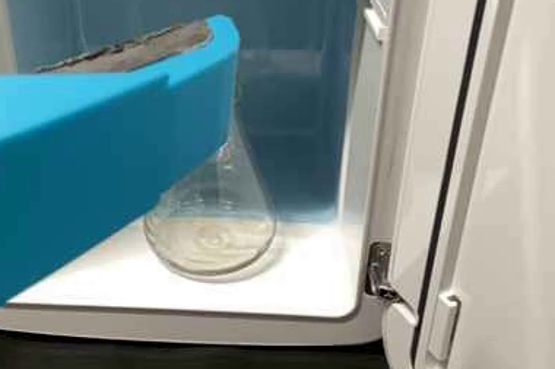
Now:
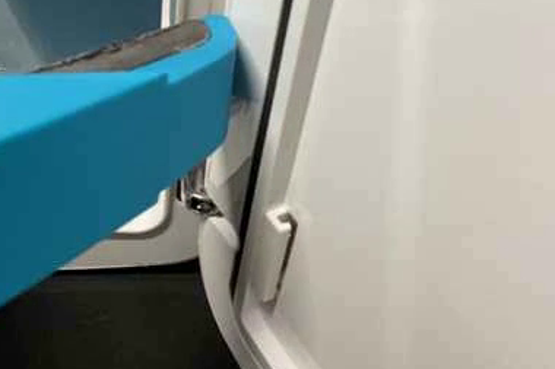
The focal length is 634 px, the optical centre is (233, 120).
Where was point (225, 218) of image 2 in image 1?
[406, 302]
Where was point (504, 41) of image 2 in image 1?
out of view
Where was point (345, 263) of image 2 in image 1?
[497, 326]
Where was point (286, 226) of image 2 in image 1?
[454, 304]
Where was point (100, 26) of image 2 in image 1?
[283, 168]
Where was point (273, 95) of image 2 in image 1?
[441, 217]
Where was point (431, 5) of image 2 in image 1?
[536, 168]
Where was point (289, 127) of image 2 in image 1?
[453, 237]
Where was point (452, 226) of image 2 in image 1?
out of view
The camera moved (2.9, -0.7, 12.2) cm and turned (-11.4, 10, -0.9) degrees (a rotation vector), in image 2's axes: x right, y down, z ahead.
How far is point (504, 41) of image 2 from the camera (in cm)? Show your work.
In image 1: out of view, so can't triangulate
Estimated depth ≈ 10.8 cm
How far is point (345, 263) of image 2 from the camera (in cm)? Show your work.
In image 1: (497, 326)
Lens distortion: small
Corrected for the turn = (497, 326) rotated by (11.4, -10, 0.9) degrees = (365, 189)
Parallax in y = 189 - 263 = -74 px
Pixels from centre = 189 - 120 = 69 px
Depth = (focal length · move down - pixels from centre · move ahead) / parallax = (634 · (-0.7) - 69 · 12.2) / (-74) = (-443.8 - 841.8) / (-74) = -1285.6 / (-74) = 17.4 cm
